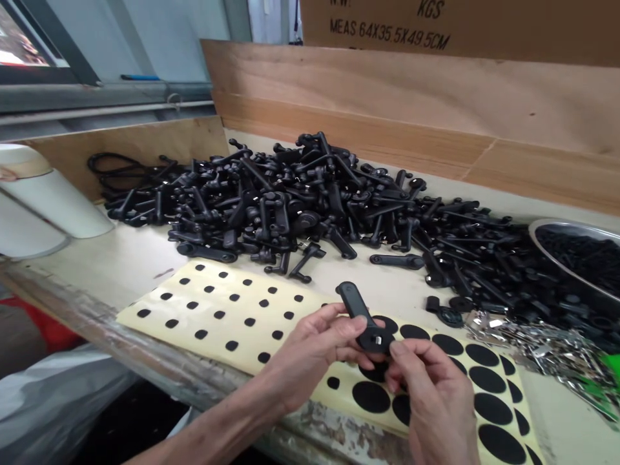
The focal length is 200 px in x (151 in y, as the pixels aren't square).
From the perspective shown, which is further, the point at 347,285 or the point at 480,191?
the point at 480,191

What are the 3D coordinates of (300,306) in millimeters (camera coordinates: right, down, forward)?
(-12, 139, 290)

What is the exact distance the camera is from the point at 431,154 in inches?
16.93

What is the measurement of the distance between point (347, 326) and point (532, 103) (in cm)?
52.7

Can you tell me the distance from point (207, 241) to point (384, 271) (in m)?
0.327

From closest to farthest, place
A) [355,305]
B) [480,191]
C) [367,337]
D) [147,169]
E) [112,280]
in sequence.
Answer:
[367,337] < [355,305] < [112,280] < [480,191] < [147,169]

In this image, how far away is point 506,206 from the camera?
0.439m

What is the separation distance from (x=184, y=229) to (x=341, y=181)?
32.3 centimetres

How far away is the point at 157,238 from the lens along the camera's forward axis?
399mm

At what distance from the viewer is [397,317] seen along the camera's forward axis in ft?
0.958

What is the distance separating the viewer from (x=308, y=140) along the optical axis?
1.309 feet

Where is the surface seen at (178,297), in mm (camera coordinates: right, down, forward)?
(-183, 121, 296)

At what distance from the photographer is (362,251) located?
400 mm

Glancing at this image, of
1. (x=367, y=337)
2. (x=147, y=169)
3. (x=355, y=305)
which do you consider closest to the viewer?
(x=367, y=337)

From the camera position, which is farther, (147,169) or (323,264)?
(147,169)

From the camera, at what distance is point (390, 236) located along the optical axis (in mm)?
408

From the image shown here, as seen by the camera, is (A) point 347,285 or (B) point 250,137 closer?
(A) point 347,285

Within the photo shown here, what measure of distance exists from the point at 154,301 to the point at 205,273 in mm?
73

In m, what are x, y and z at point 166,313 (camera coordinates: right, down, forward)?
(-0.186, 0.140, 0.276)

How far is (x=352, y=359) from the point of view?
0.222 metres

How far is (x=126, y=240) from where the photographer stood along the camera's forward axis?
39.4 centimetres

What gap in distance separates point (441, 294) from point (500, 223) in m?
0.266

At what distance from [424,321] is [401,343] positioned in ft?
0.400
